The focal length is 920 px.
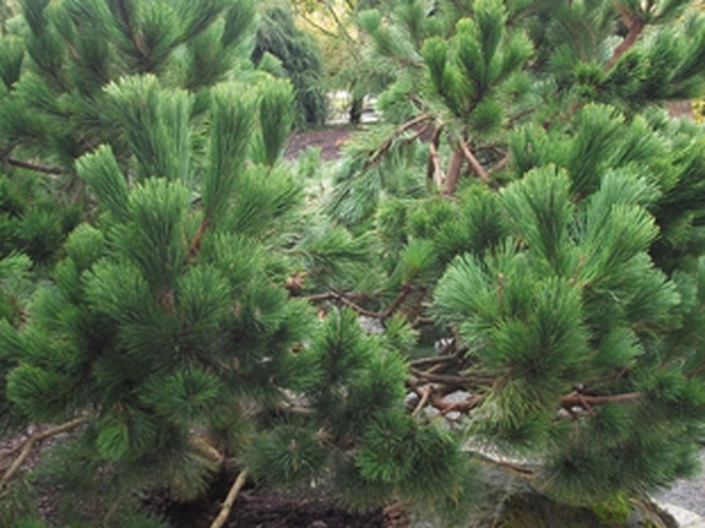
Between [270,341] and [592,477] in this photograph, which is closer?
[270,341]

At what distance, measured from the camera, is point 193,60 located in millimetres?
2198

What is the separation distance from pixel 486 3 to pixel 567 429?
1.01 meters

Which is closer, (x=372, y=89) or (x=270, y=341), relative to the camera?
(x=270, y=341)

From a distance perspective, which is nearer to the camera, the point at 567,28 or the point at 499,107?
the point at 499,107

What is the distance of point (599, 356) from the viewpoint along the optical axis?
5.68 ft

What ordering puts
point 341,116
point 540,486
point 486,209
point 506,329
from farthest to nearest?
point 341,116, point 540,486, point 486,209, point 506,329

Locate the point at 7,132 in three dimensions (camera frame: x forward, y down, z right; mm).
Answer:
(1984, -289, -757)

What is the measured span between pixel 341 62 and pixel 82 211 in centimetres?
1508

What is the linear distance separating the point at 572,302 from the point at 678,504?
2.88 m

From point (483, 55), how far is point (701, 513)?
8.82 feet

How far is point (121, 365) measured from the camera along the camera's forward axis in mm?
1762

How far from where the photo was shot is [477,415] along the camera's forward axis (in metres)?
1.95

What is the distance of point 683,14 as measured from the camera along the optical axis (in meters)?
2.61

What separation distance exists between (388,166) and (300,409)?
1042 millimetres

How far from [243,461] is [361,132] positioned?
1255 mm

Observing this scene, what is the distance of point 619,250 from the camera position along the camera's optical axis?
165cm

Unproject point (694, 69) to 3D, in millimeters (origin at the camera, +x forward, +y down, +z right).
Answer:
(2444, -511, 892)

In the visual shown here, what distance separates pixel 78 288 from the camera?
1.71 m

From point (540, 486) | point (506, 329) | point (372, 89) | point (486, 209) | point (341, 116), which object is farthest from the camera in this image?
point (341, 116)

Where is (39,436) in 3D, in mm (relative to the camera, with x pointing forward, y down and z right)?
(2070, 391, -712)

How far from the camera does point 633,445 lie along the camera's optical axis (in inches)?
82.5

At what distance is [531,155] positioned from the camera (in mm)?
2074
